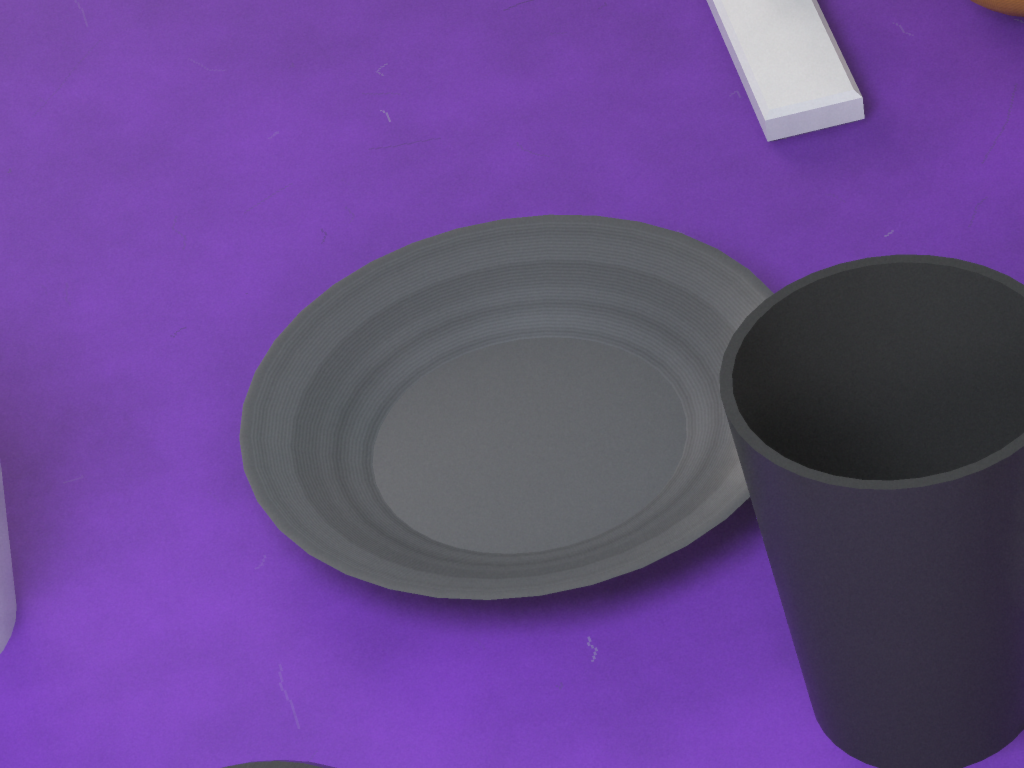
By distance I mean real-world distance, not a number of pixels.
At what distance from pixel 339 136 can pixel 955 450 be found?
0.290m

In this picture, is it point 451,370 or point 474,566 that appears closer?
point 474,566

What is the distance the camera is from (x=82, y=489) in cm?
102.8

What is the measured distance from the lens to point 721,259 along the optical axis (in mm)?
1031

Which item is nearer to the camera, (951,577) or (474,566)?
(951,577)

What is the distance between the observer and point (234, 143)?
1.138m

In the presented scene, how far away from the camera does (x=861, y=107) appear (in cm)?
109.8

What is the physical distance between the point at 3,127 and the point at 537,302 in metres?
0.211

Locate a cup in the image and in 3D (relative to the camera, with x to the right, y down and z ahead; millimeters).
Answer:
(893,553), at (87, 39, 843)

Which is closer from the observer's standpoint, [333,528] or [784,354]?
[784,354]

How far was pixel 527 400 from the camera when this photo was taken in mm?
1024

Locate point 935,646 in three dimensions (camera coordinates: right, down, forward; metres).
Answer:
(0.100, 0.062, 0.869)

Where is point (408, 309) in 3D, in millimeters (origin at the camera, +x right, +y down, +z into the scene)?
(-29, -21, 1046)

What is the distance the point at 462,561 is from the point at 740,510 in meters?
0.076

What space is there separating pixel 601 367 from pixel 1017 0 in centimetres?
18.3

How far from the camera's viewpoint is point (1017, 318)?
0.874 metres

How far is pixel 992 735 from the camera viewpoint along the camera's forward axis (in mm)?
902

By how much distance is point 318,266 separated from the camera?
1087 mm
